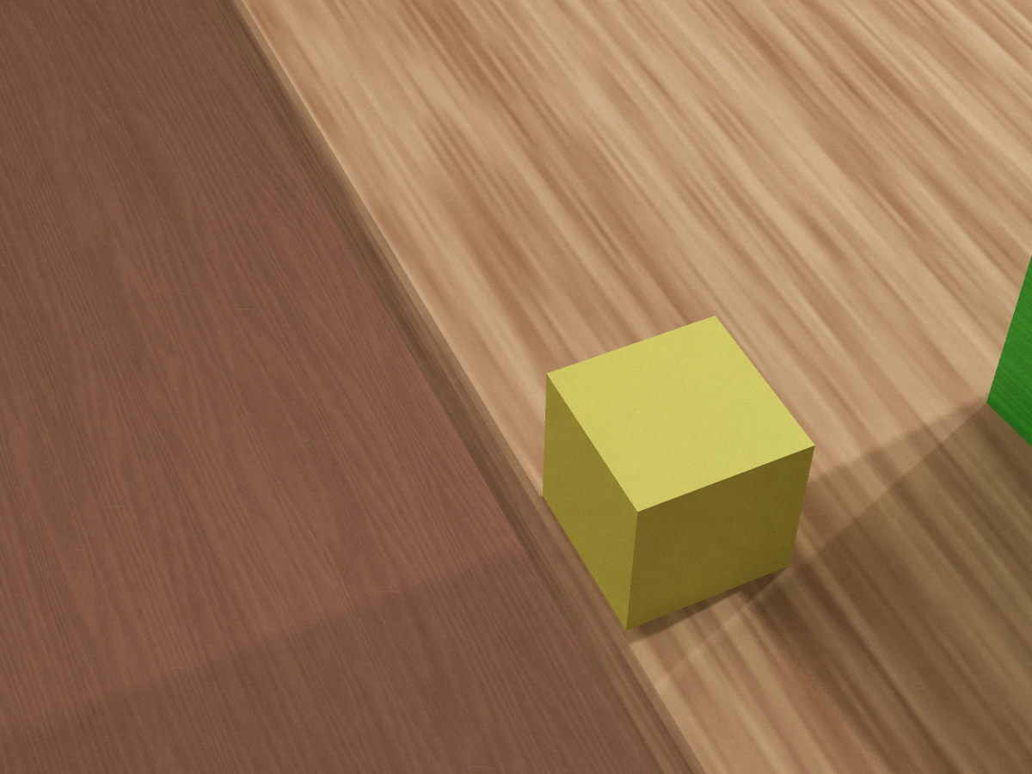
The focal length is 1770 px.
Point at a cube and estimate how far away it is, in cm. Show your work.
Location: (673, 469)
Edges: (629, 345), (726, 590)
Size in the image = sqrt((726 - 629)**2 + (590 - 345)**2) = 264 px
Actual size ~ 6.7 cm
Depth = focal length * actual size / size in the image = 1770 * 6.7 / 264 = 44.9 cm
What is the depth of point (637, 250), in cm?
53.6
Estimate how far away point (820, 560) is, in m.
0.459
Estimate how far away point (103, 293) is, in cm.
176.7
